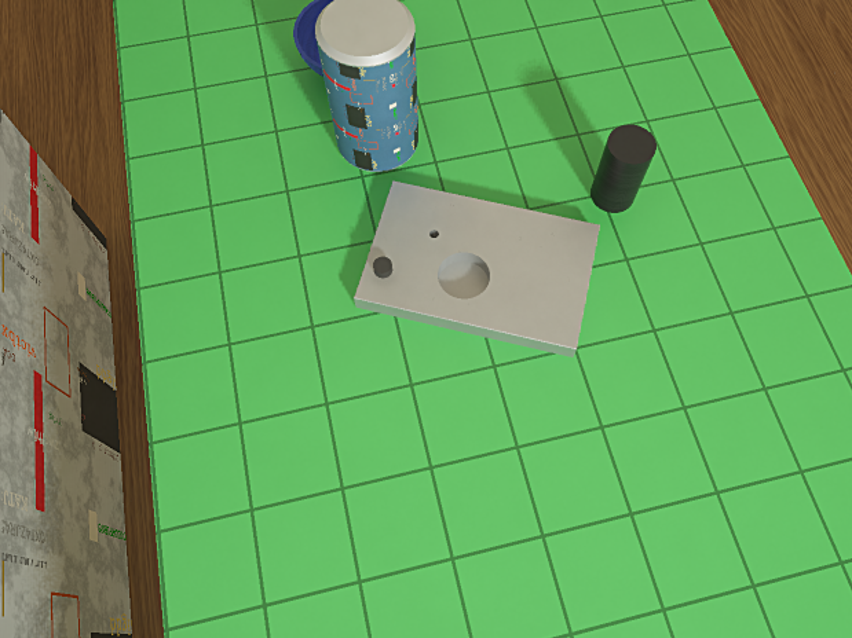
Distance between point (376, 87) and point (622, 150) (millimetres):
176 millimeters
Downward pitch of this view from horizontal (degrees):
66°
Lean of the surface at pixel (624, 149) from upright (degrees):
90°
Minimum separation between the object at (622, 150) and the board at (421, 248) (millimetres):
24 millimeters
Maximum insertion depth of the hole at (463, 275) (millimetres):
13 millimeters
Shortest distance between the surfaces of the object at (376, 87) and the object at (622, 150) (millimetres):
142 millimeters
